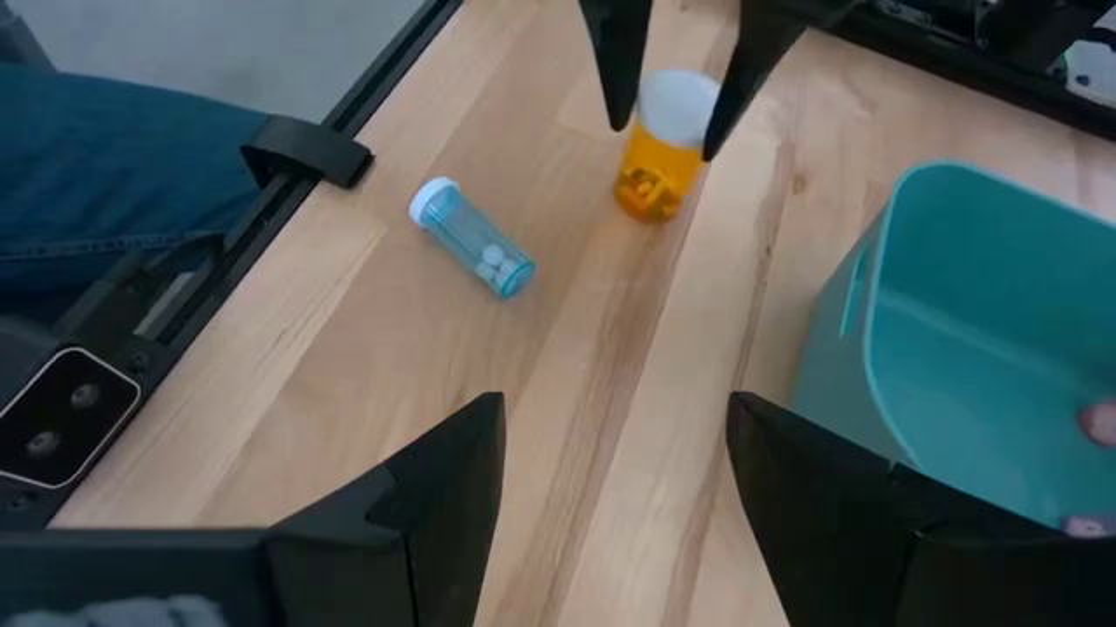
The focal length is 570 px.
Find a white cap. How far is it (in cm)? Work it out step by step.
Pixel: (680, 93)
Endpoints: (664, 140), (685, 70)
Size in pixels = sqrt((685 - 664)**2 + (140 - 70)**2) = 73 px
Real size ~ 3.4 cm
Distance from the camera = focal length * real size / size in pixels = 570 * 3.4 / 73 = 26.5 cm
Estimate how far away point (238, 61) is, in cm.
136.7
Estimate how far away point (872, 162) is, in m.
0.349
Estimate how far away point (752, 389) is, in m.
0.266
